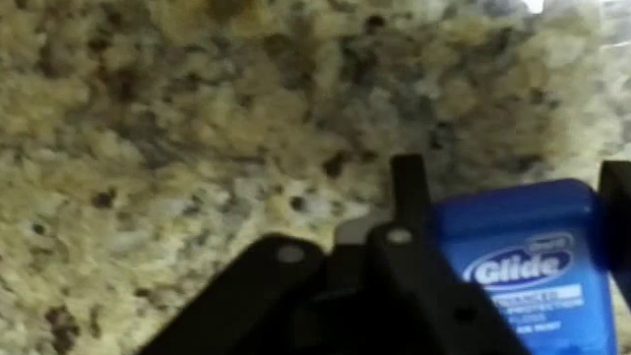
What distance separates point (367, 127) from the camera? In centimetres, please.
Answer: 18.9 cm
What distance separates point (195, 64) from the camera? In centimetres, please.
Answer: 18.4 cm
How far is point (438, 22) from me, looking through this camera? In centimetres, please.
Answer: 17.5 cm
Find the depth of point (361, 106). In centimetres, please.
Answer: 18.6 cm
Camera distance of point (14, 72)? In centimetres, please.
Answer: 18.8 cm
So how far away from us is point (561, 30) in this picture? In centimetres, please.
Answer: 17.3 cm
